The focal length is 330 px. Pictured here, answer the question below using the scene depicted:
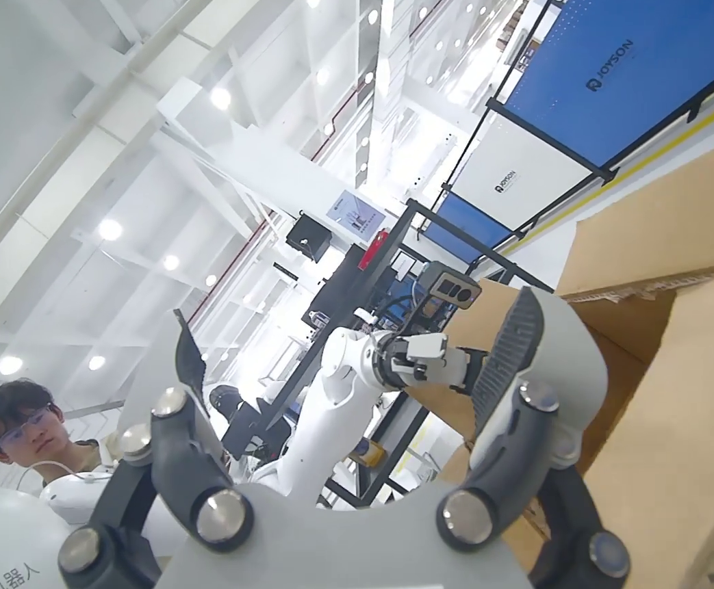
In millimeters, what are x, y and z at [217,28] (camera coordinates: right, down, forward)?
(-1574, -2939, 3376)

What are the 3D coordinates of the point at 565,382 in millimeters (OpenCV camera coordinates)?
(47, 21, 74)

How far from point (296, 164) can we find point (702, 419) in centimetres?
468.6

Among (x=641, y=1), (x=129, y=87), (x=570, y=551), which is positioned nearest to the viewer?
(x=570, y=551)

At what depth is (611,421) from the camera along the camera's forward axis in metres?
0.427

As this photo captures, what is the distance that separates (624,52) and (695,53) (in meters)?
0.355

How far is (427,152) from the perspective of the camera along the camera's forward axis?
19.658 ft

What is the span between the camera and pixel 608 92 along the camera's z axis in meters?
1.924

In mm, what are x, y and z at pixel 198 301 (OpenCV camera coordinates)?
(-2885, 179, 5925)

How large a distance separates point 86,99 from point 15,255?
183.6 cm

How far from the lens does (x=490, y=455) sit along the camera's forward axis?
0.217ft

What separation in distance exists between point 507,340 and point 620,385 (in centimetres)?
47.4

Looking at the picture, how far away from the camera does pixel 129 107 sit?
11.511ft

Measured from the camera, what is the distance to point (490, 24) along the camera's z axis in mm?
5811

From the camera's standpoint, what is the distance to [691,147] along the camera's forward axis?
1.668m

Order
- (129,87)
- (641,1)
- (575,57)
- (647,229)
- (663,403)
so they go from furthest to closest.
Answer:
(129,87)
(575,57)
(641,1)
(647,229)
(663,403)

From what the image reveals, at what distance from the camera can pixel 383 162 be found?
6337mm

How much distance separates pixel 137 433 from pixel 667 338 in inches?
13.65

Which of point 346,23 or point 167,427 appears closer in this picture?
point 167,427

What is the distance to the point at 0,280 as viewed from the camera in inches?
126.63

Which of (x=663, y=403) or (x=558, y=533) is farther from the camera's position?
(x=663, y=403)

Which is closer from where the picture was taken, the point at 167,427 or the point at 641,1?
the point at 167,427

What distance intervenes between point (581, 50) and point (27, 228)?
16.894ft
